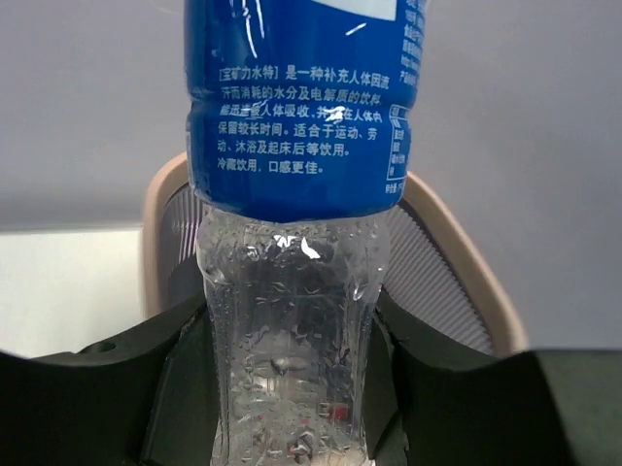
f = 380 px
The picture puts point (359, 205) at a depth of 8.4 centimetres.
Of point (120, 161) and point (249, 451), the one farther from the camera is point (120, 161).
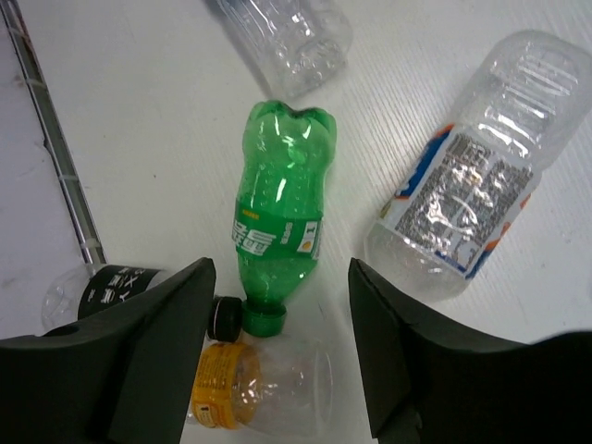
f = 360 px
The picture puts point (80, 416) at a depth of 6.3 centimetres.
Of point (92, 251) and point (80, 339), the one farther from the camera is point (92, 251).
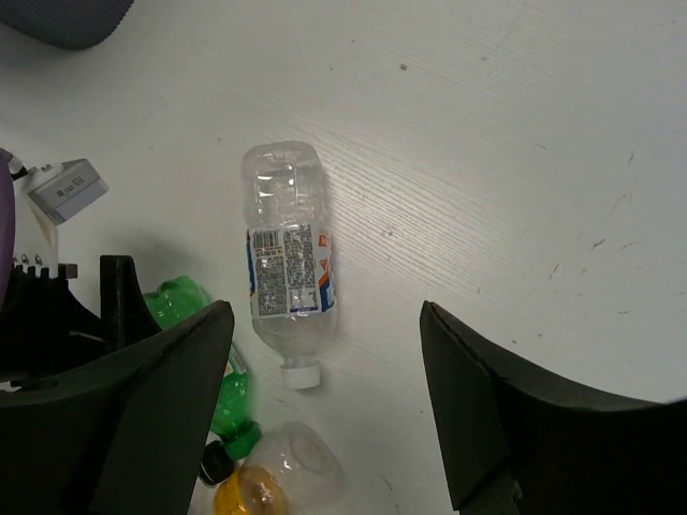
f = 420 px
The picture puts point (510, 313) at a depth of 35.8 centimetres.
Of point (326, 233) and point (39, 62), the one farther from the camera is point (39, 62).
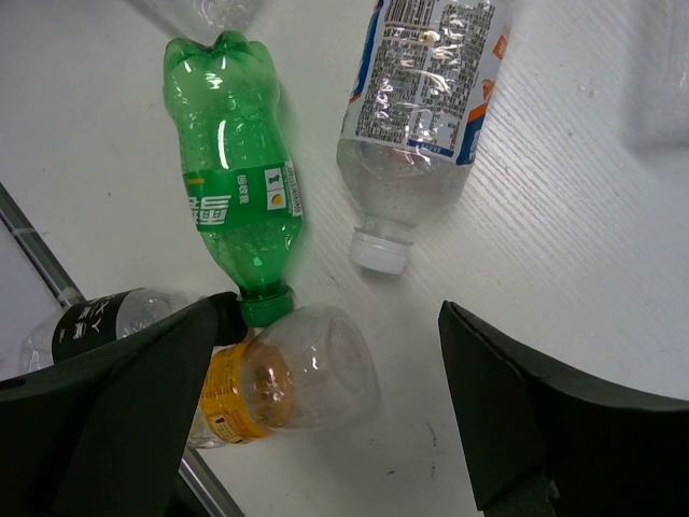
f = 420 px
The picture puts point (81, 389) at a depth of 7.5 centimetres.
Of point (215, 89) and point (395, 335), the one farther from the camera is point (395, 335).
